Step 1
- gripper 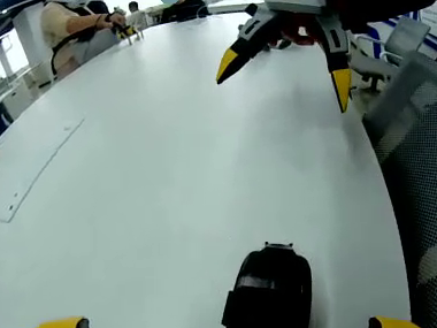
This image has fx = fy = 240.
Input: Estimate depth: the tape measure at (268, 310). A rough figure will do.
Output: Approximately 100 millimetres
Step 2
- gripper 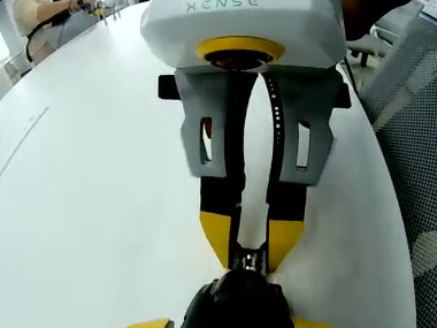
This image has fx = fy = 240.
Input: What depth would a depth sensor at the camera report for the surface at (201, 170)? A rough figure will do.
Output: Approximately 143 millimetres
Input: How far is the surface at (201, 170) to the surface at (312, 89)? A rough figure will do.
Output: Approximately 77 millimetres
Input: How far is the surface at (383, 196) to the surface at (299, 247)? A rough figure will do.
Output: Approximately 102 millimetres
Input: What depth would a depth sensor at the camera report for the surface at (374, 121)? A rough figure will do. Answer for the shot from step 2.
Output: Approximately 281 millimetres
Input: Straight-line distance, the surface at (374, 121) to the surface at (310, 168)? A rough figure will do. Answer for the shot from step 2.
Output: Approximately 233 millimetres
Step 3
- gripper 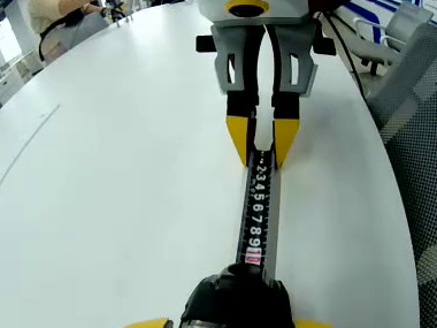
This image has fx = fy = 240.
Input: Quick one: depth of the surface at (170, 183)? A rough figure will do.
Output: Approximately 236 millimetres
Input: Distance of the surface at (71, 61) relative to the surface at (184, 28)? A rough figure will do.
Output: Approximately 466 millimetres
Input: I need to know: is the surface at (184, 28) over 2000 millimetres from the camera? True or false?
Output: False
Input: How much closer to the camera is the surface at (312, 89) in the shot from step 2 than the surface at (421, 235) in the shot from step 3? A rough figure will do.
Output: 57 millimetres
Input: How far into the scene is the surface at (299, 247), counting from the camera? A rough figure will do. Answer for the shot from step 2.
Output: Approximately 174 millimetres
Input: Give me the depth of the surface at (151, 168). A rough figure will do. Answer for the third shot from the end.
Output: Approximately 336 millimetres
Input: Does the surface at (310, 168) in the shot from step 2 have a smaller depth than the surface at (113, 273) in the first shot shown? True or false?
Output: True
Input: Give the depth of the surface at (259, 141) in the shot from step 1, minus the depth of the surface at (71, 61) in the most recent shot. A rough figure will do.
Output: -441 millimetres
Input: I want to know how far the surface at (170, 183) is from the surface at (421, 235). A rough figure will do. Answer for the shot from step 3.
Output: Approximately 257 millimetres
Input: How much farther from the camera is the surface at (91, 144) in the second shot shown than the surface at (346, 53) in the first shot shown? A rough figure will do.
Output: 70 millimetres
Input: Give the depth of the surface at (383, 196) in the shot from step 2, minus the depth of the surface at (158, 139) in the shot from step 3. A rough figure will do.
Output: -98 millimetres
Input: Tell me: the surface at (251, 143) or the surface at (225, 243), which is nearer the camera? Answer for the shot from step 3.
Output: The surface at (225, 243)
